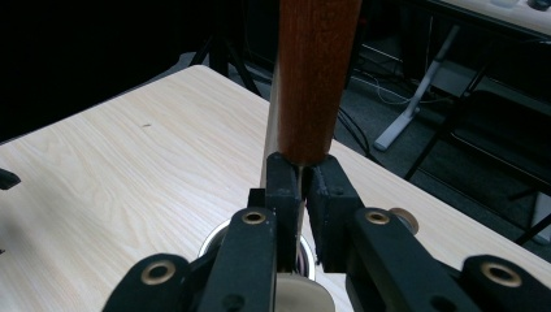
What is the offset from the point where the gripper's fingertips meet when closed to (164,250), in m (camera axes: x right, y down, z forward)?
(-0.148, 0.113, 0.242)

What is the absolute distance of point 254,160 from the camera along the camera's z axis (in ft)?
1.561

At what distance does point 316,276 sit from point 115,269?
243 mm

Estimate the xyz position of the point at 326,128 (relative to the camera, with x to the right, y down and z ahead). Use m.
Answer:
(0.016, -0.009, 0.089)

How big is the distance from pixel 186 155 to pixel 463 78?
56.14 inches

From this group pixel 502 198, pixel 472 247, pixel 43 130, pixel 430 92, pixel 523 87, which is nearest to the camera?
pixel 472 247

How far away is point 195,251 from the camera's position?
0.358 metres

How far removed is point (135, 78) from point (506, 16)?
1.210 meters

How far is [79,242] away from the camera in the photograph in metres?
0.350

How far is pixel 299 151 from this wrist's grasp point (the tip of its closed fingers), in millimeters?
21

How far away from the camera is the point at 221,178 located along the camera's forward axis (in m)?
0.441

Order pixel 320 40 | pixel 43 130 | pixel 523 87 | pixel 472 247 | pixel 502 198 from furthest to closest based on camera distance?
pixel 502 198 → pixel 523 87 → pixel 43 130 → pixel 472 247 → pixel 320 40

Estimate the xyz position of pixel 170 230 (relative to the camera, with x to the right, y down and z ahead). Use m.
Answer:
(-0.138, 0.100, 0.373)

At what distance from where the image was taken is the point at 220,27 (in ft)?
4.476

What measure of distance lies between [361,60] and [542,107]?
45.66 inches

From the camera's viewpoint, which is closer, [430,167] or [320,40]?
[320,40]

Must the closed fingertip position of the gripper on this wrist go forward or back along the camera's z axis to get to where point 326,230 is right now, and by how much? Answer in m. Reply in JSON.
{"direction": "back", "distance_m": 0.032}

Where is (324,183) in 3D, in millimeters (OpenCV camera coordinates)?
(15, 9, 85)

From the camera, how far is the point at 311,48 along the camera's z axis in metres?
0.073

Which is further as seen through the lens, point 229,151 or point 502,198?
point 502,198

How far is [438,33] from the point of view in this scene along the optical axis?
1.501 m

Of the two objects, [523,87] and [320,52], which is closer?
[320,52]

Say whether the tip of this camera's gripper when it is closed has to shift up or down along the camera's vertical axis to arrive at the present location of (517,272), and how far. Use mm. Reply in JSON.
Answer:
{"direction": "down", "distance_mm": 17}

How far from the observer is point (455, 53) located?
4.366 ft

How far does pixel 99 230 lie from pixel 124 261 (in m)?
0.059

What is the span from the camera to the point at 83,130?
0.480m

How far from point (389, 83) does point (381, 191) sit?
163.8cm
